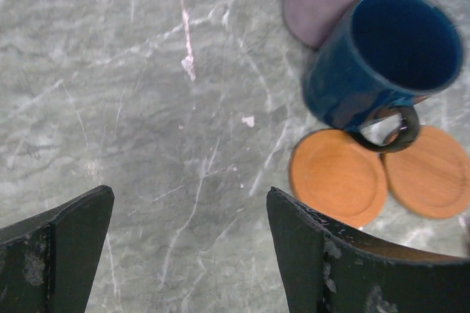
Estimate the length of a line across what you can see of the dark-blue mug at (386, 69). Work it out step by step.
Real size ≈ 8.0 cm
Endpoints: (332, 32), (428, 97)
Apparent size = √((428 - 332)² + (97 - 32)²) = 116 px
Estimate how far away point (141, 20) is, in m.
0.28
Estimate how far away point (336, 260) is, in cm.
7.4
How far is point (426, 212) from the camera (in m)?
0.25
